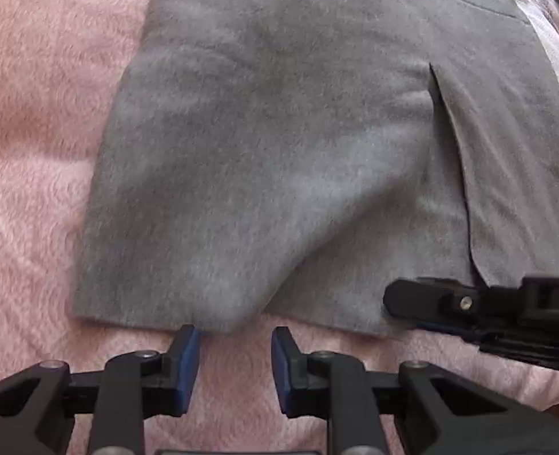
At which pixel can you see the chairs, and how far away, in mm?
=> Not found.
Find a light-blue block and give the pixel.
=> No light-blue block visible.
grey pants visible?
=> Yes.
